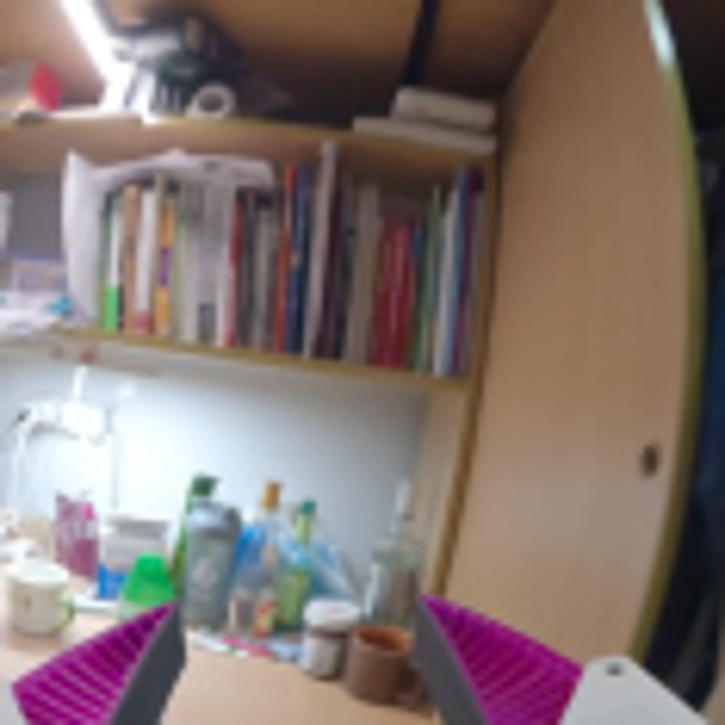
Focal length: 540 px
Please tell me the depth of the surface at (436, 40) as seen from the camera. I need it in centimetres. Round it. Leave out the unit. 75
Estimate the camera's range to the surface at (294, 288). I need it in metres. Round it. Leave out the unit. 0.79
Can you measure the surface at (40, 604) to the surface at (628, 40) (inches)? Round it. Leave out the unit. 38
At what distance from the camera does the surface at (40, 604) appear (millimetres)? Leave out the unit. 605
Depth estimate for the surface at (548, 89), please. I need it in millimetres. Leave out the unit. 610
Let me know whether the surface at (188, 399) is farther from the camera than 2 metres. No
